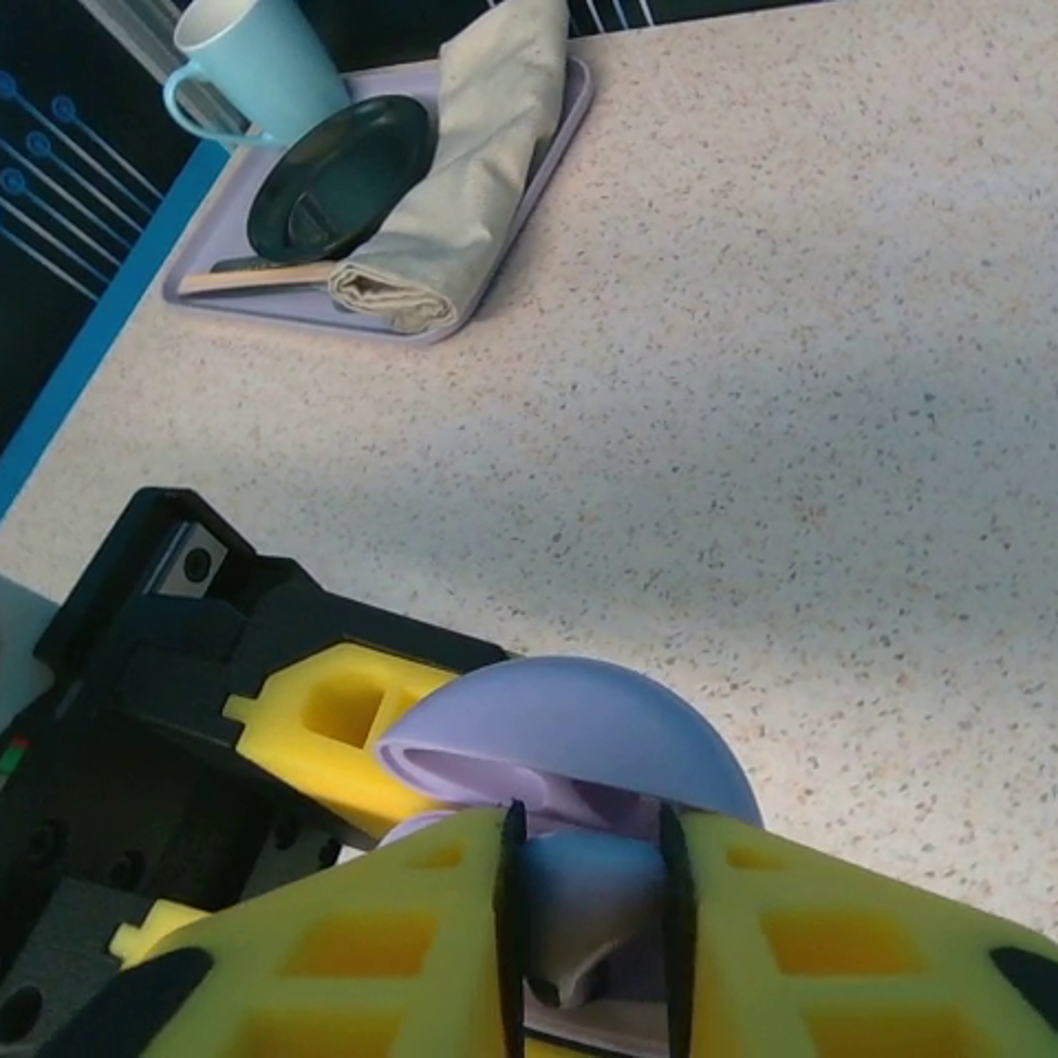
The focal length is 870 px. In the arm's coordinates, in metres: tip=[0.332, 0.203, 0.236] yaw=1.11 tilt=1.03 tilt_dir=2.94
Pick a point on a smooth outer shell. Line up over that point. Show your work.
Smooth outer shell: at (567, 737)
Going straight down, the gripper lands at: (595, 858)
Error right in the picture ≈ 0.000 m
Error up in the picture ≈ 0.011 m
Picture right, in the arm's axes = (cos(yaw), sin(yaw)) = (cos(1.11), sin(1.11)) = (0.445, 0.896)
Picture up, in the arm's axes = (-sin(yaw), cos(yaw)) = (-0.896, 0.445)
Move = error right × picture right + error up × picture up = 0.000 × (0.445, 0.896) + 0.011 × (-0.896, 0.445) = (-0.010, 0.005) m
New position = tip + move = (0.332, 0.203) + (-0.010, 0.005) = (0.322, 0.208) m
Distance to move = √((-0.010)² + 0.005²) = 0.011 m
Lined up before moving (within 0.02 m)? 0.011 < 0.02, so yes
